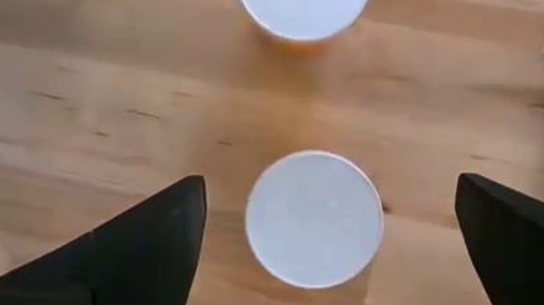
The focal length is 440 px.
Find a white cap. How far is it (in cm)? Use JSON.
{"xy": [315, 210], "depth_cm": 13.6}
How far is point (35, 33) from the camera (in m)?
0.203
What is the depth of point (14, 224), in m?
0.205
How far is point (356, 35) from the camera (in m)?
0.207
